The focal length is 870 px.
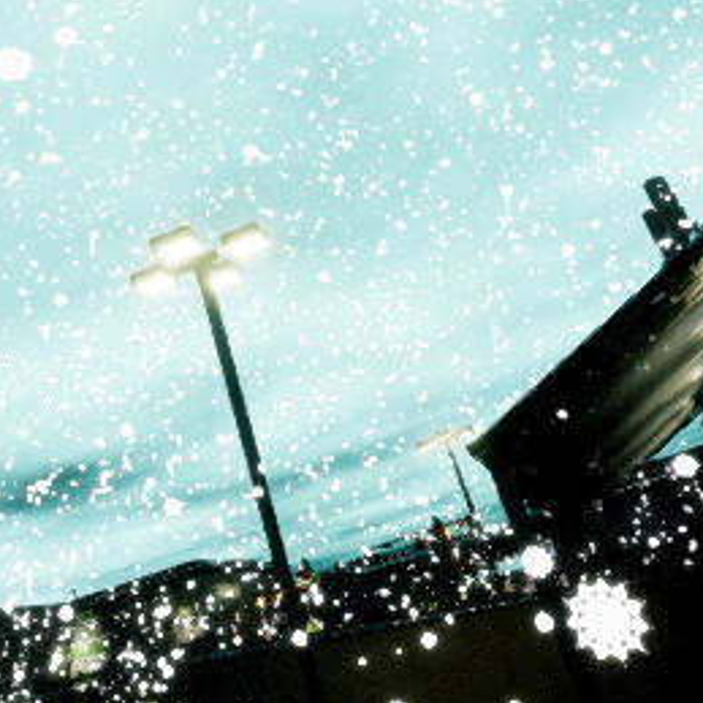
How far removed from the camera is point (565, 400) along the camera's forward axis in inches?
538

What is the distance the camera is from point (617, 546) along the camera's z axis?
80.0m

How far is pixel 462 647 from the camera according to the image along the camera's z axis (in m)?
20.2

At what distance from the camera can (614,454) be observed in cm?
2475

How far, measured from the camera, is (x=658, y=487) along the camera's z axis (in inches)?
3094

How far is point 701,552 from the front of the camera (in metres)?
61.8

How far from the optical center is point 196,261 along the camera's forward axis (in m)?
14.5

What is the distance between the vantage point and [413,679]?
20318 millimetres

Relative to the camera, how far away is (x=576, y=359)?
490 inches

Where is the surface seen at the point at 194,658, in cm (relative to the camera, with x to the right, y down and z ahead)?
(-389, 693, 2162)
